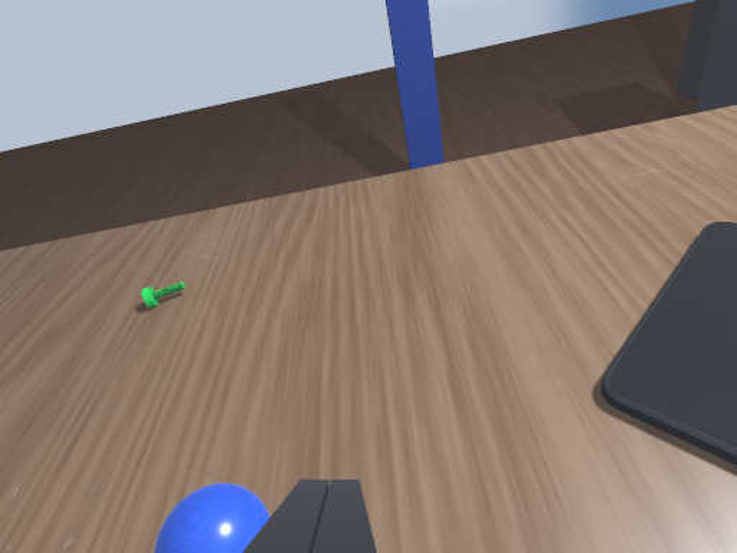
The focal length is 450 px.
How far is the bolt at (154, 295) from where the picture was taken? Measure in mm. 321
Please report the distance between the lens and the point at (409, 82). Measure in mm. 1662
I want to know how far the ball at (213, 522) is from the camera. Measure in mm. 145
